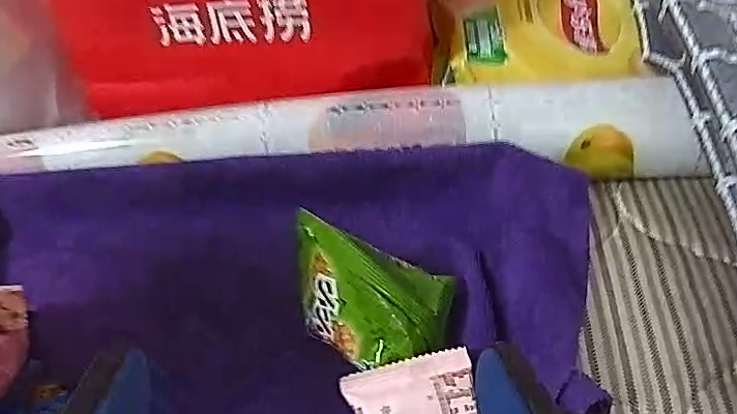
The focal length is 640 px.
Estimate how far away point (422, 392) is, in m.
0.238
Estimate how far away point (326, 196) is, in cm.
34.5
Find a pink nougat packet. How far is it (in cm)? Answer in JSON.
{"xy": [416, 407], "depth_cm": 23.4}
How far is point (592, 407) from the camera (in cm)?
21.0
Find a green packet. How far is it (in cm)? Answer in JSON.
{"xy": [371, 303], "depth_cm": 25.2}
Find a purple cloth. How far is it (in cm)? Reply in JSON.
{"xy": [169, 262], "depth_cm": 34.0}
